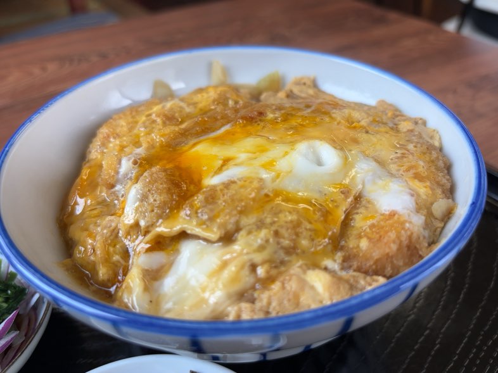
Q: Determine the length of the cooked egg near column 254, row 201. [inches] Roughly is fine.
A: About 6 inches, I think.
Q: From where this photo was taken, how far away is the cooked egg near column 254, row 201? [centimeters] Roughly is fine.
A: It's 24 centimeters away.
